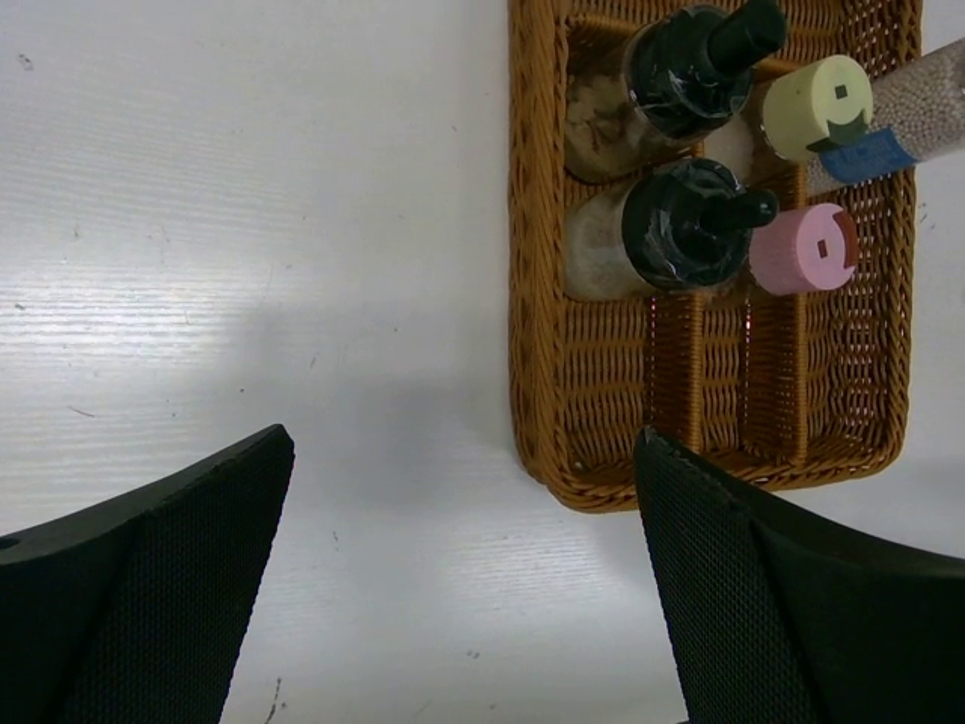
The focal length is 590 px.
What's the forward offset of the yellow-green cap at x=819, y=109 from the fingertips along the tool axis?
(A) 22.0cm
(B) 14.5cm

A

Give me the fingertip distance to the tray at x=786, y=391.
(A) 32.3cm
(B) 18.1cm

A

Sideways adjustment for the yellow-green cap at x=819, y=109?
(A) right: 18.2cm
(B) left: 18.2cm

A

